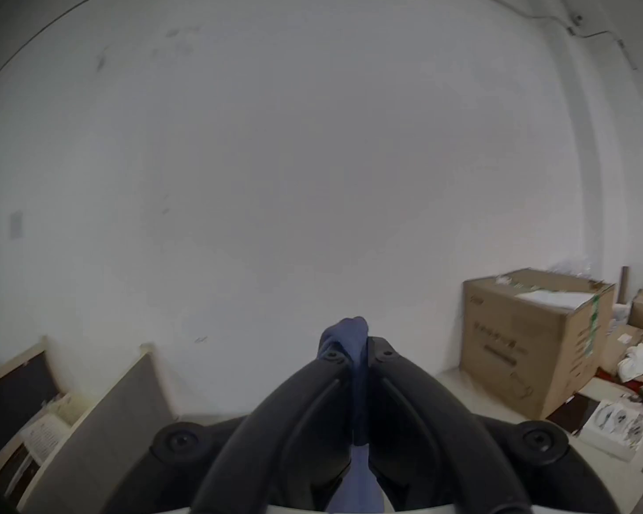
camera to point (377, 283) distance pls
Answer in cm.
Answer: 107.1 centimetres
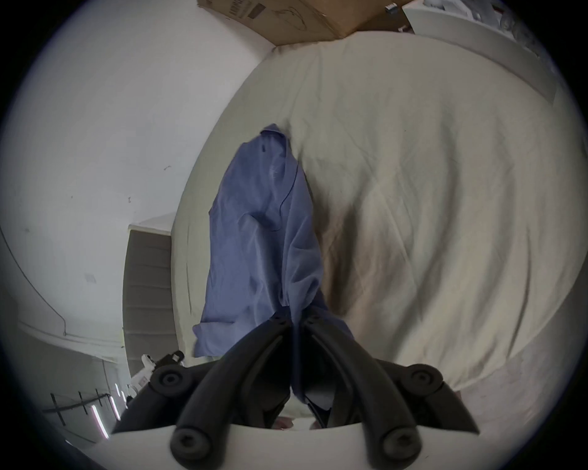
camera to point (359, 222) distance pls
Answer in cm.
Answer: 18.4 centimetres
